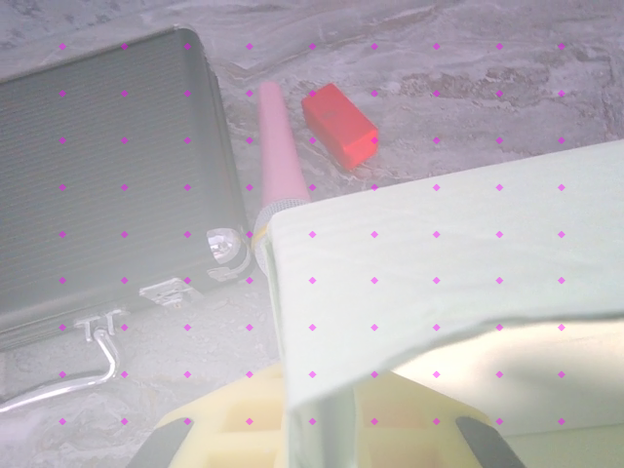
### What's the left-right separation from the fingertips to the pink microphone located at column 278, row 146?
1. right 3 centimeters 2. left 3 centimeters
2. left 3 centimeters

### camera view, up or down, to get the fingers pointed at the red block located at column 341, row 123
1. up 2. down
1. up

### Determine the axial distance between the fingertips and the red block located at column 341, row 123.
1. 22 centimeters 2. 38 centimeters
1. 22 centimeters

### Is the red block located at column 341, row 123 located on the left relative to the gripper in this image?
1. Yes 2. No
2. No

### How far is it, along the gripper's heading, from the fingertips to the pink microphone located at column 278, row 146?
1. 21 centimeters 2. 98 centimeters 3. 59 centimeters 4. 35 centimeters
1. 21 centimeters

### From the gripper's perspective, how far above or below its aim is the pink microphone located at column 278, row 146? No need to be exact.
Up 1 centimeter.

